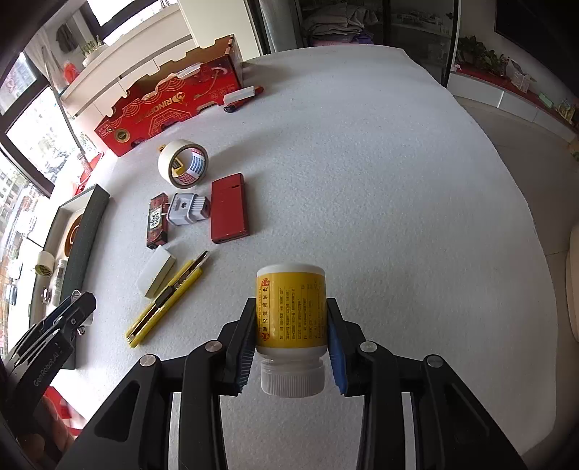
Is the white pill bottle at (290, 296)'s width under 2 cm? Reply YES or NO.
NO
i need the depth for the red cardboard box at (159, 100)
25.8 cm
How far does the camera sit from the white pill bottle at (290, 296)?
9.2 cm
